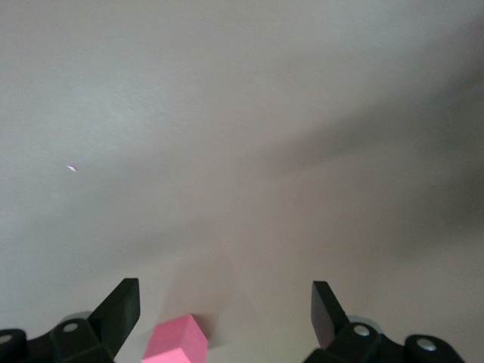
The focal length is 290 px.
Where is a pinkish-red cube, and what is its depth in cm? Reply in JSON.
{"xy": [178, 342], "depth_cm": 37.2}
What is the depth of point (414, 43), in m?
0.299
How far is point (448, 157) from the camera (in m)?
0.339
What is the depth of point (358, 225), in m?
0.369
